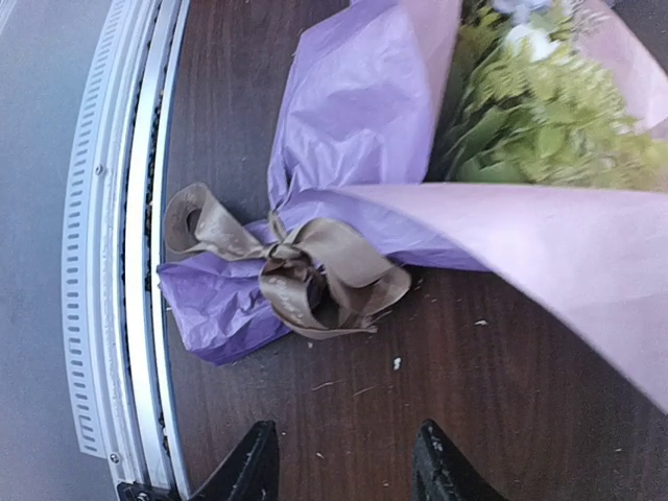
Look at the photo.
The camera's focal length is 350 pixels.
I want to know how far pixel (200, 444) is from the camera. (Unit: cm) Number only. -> 24.8
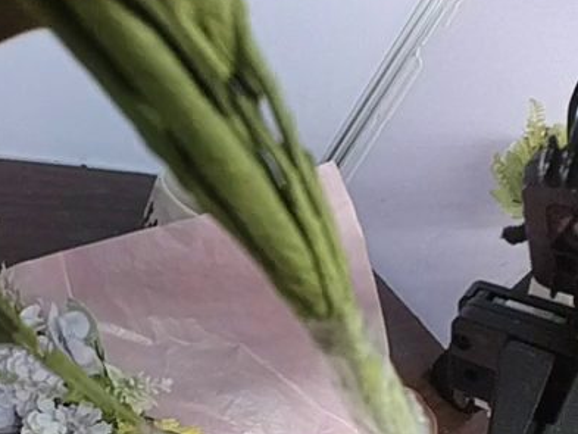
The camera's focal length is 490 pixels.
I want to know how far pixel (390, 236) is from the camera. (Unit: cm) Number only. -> 89.9
